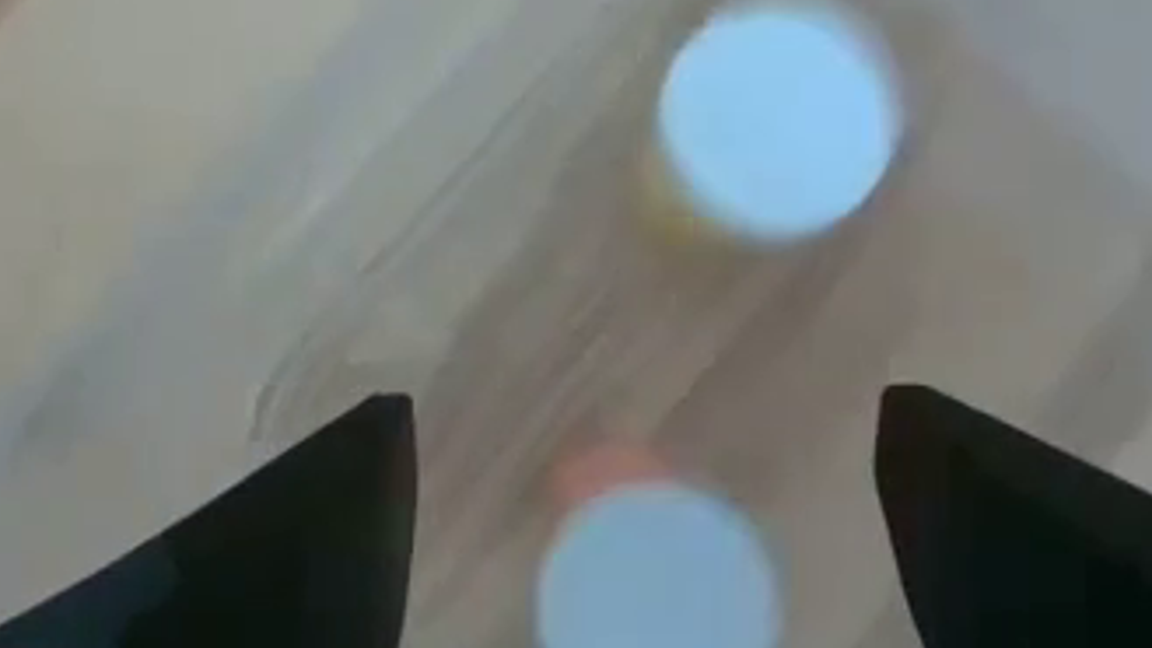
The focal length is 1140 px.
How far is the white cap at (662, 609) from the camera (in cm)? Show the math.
Physical size ≈ 2.7 cm
Endpoints: (537, 609), (779, 609)
Size in pixels = 779 - 537 = 242 px
Distance = focal length × physical size / size in pixels = 1140 × 2.7 / 242 = 12.7 cm
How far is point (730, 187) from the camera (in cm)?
12.7
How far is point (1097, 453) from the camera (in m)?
0.192
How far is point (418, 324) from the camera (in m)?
0.191
